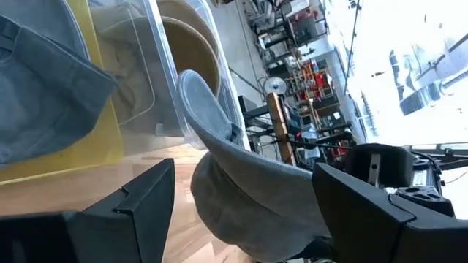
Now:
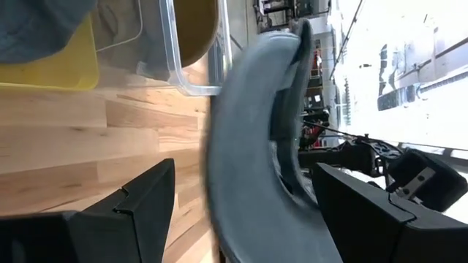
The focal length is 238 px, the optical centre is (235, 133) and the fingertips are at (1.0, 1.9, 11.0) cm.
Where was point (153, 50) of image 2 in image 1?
[166, 112]
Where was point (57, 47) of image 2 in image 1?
[87, 130]
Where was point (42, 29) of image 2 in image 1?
[74, 118]
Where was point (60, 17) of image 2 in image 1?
[87, 105]
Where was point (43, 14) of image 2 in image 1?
[74, 106]
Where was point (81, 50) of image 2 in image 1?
[107, 127]
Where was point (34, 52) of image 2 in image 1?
[69, 139]
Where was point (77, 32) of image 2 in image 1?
[102, 113]
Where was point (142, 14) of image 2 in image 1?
[152, 84]
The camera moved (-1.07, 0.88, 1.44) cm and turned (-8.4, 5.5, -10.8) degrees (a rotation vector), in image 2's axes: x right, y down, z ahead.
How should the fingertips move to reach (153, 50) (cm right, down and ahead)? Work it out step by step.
In image 1: (166, 112)
Lens distortion: small
Corrected for the turn = (166, 112) rotated by (8.4, -5.5, 10.8) degrees = (147, 59)
Disparity in y = 59 − 50 = 9 px, too small to triangulate
Depth by eye ≈ 24.2 cm
Right of the camera ≈ -8.5 cm
Down from the camera ≈ -8.5 cm
Offset = (right, down, depth) − fingertips = (-8.5, -8.5, 24.2) − (1.0, 1.9, 11.0) = (-9.5, -10.4, 13.2) cm
Between the fingers? no
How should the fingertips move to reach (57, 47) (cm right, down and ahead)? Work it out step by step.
In image 1: (87, 130)
Lens distortion: small
Corrected for the turn = (87, 130) rotated by (8.4, -5.5, 10.8) degrees = (56, 61)
Disparity in y = 61 − 47 = 14 px
Pixels from centre = 61 − 133 = -72 px
Depth = (focal length × move down − pixels from centre × move ahead) ÷ disparity = (238 × 0.88 − (-72) × 1.44) ÷ 14 = (209.44 − (-103.68)) ÷ 14 = 313.12 ÷ 14 = 22.4 cm
Right of the camera ≈ -17.0 cm
Down from the camera ≈ -8.2 cm
Offset = (right, down, depth) − fingertips = (-17.0, -8.2, 22.4) − (1.0, 1.9, 11.0) = (-18.0, -10.1, 11.4) cm
Between the fingers? no
